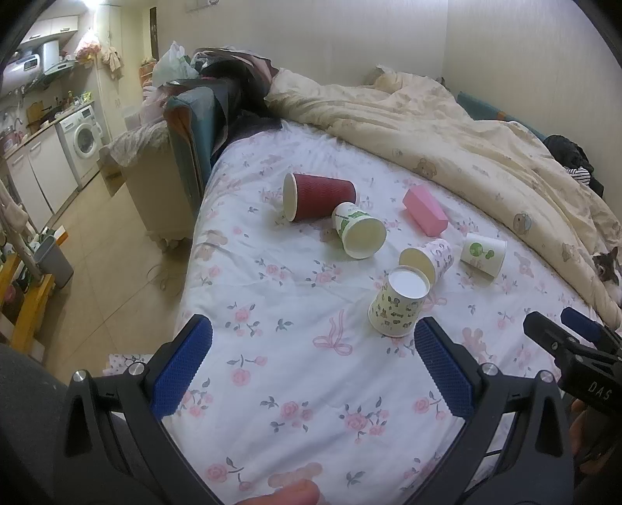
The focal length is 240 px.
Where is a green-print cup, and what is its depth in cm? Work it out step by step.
Position in the image: (361, 232)
Endpoints: (332, 217), (380, 247)
Size in pixels = sqrt((380 - 332)^2 + (247 - 217)^2) = 57 px
Physical size: about 9.0 cm
Depth = focal length * physical size / size in pixels = 240 * 9.0 / 57 = 37.9 cm
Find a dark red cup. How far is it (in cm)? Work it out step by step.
Position in the image: (310, 197)
Endpoints: (319, 176), (319, 218)
Size in pixels = 218 - 176 = 42 px
Physical size: about 7.3 cm
Depth = focal length * physical size / size in pixels = 240 * 7.3 / 42 = 41.7 cm
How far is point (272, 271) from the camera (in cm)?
34.0
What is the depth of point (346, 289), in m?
0.328
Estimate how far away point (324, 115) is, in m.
0.753
